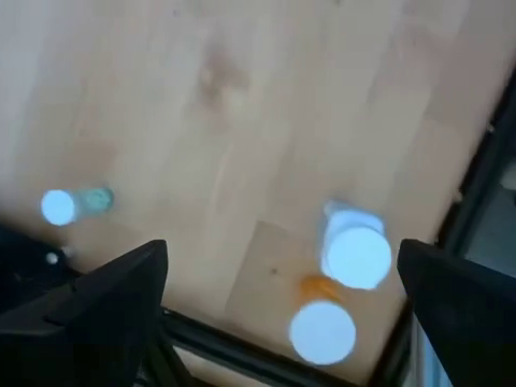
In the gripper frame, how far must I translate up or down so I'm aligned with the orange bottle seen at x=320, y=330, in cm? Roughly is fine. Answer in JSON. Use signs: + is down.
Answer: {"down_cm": 11}
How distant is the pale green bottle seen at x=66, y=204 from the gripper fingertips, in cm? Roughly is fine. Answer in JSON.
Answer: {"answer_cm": 21}
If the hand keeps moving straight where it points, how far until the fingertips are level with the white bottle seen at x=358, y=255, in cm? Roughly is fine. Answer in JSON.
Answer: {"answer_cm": 9}
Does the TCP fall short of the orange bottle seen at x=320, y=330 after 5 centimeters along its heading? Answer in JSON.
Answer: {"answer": true}
